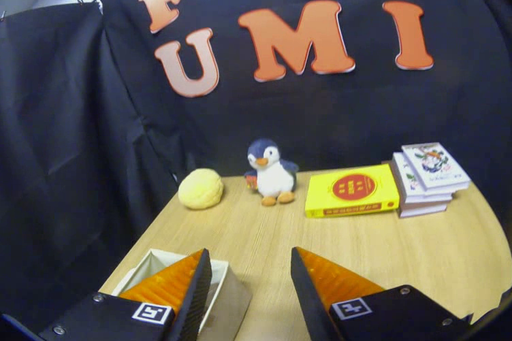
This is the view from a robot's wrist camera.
The true width of the yellow round plush at pixel 201,188 is 162 mm.
A string stretched from the white box at pixel 230,298 to the yellow book at pixel 350,191 would measure 463 mm.
From the camera's viewpoint, the farther of the white box at pixel 230,298 and the yellow round plush at pixel 201,188 is the yellow round plush.
The estimated distance from the toy penguin at pixel 271,172 to the wooden table at pixel 417,254 is 520 mm.
The range from the camera to the toy penguin at pixel 271,172 is 709 mm.
